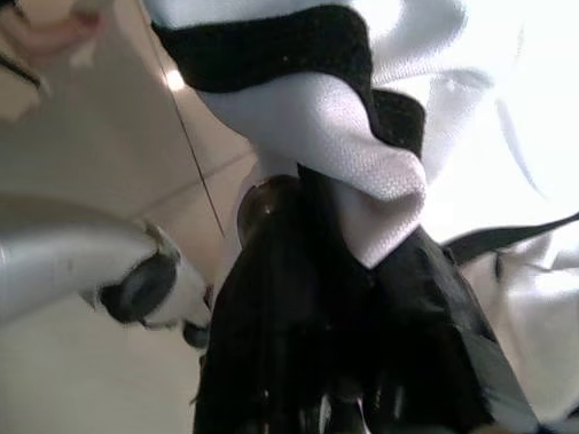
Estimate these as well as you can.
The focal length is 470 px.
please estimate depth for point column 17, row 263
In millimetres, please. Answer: 327 millimetres.
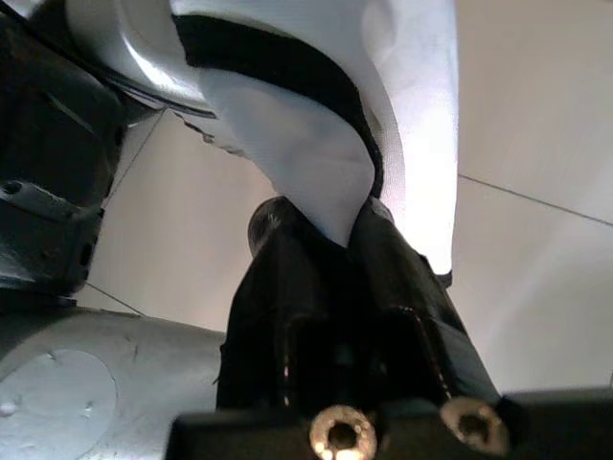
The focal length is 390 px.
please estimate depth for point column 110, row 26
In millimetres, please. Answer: 234 millimetres.
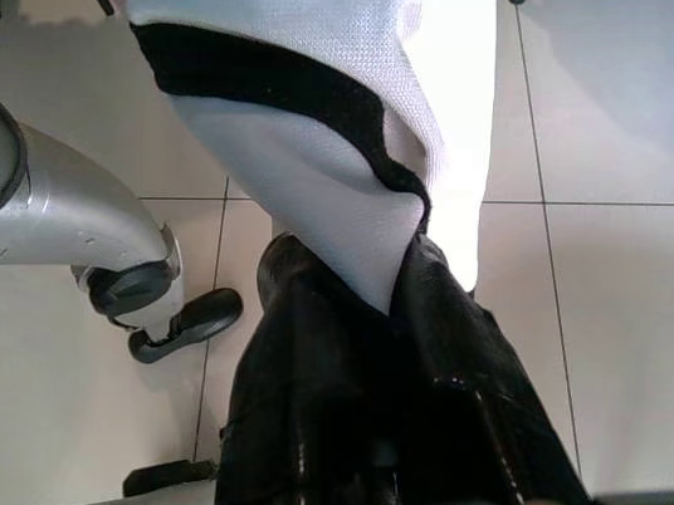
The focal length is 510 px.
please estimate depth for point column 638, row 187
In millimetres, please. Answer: 867 millimetres.
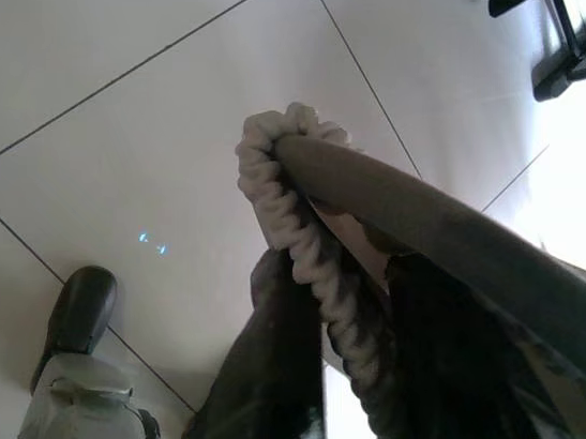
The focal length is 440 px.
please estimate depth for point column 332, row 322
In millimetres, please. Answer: 74 millimetres.
